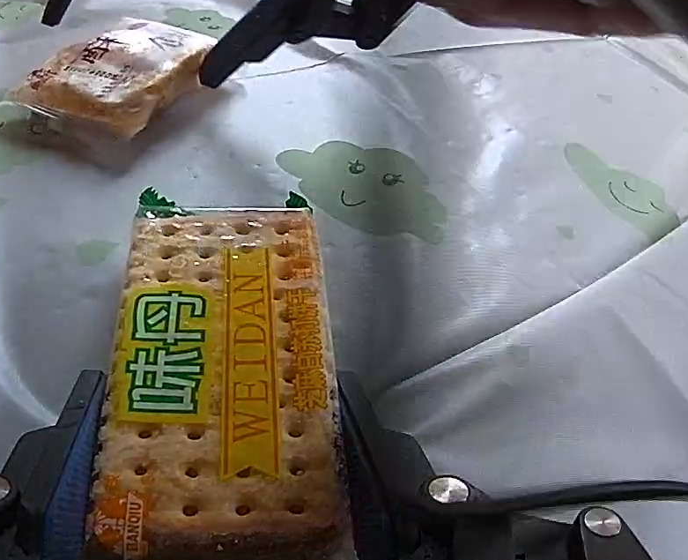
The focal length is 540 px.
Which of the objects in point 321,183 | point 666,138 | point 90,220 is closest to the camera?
point 90,220

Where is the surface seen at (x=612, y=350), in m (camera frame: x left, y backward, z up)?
(-0.085, -0.154, -0.022)

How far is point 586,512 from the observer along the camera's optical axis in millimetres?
77

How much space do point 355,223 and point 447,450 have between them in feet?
0.267

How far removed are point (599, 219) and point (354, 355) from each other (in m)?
0.124

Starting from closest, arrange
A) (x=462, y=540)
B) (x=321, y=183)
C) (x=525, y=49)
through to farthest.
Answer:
(x=462, y=540), (x=321, y=183), (x=525, y=49)

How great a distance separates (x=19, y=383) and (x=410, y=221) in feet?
0.427

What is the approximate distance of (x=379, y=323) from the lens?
0.492 ft

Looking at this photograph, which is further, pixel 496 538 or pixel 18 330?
pixel 18 330

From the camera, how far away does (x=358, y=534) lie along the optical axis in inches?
3.47

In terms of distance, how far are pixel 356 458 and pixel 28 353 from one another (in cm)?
9.0

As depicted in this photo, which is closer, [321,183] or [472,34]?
[321,183]

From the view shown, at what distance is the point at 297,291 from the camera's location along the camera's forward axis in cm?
12.3

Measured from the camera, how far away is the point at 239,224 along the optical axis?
137 millimetres

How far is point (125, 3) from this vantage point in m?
0.294

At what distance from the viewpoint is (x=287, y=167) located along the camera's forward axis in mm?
195

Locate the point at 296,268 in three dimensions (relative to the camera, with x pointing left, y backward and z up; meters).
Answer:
(0.011, -0.128, 0.003)

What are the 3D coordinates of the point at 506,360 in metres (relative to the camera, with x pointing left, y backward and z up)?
(-0.046, -0.147, -0.022)

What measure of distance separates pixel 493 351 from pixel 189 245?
88 millimetres

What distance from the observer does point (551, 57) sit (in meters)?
0.317

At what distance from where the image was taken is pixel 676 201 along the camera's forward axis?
0.219m

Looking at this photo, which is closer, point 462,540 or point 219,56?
point 462,540

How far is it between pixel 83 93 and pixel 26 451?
154 millimetres
